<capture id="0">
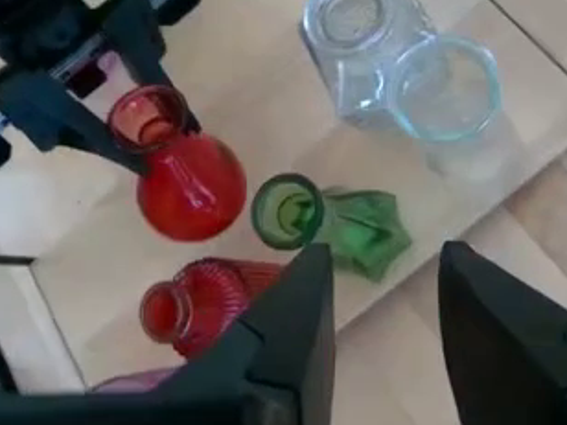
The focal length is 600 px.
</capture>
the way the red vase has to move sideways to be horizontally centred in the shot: right.
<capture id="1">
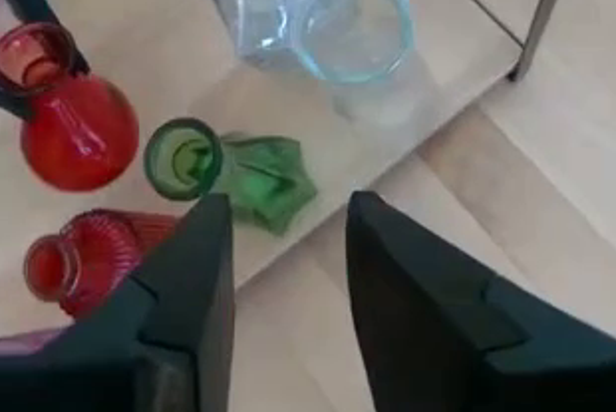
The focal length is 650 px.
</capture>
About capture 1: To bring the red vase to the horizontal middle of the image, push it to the right.
